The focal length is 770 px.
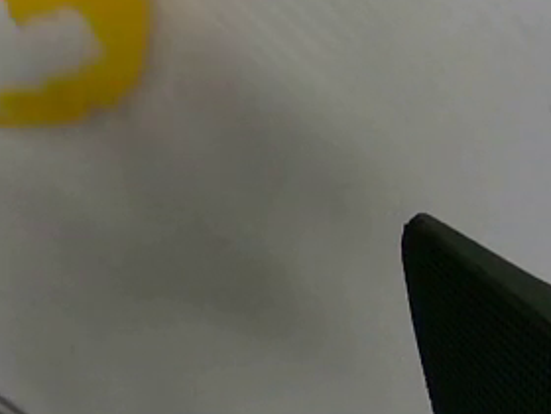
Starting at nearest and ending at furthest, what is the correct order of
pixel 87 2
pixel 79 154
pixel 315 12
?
pixel 87 2 → pixel 315 12 → pixel 79 154

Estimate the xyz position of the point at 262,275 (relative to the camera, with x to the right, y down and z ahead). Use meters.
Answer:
(-0.005, 0.022, 0.261)

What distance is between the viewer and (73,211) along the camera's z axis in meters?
0.255

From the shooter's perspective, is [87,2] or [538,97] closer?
[87,2]

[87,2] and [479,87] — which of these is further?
[479,87]

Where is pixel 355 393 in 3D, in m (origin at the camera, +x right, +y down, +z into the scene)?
(0.027, 0.064, 0.277)

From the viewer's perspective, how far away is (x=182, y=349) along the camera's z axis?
27.4 centimetres

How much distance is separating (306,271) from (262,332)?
0.092ft

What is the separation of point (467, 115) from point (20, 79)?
0.130m

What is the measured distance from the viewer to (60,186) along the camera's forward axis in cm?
25.2

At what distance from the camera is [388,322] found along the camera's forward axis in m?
0.265

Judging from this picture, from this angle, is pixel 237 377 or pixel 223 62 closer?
pixel 223 62

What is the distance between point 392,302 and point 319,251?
30 mm

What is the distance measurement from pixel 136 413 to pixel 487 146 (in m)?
0.155

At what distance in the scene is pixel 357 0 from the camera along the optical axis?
223 millimetres

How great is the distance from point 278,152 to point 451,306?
126 mm

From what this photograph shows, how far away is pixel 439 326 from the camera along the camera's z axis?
13.1cm

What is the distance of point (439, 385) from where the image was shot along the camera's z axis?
0.132 meters

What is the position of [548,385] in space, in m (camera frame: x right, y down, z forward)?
(0.030, 0.020, 0.091)

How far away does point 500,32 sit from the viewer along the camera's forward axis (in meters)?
0.225

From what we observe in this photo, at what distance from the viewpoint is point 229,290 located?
26.4cm

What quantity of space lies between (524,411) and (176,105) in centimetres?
16.4

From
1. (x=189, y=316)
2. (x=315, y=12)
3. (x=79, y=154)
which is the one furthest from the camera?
(x=189, y=316)
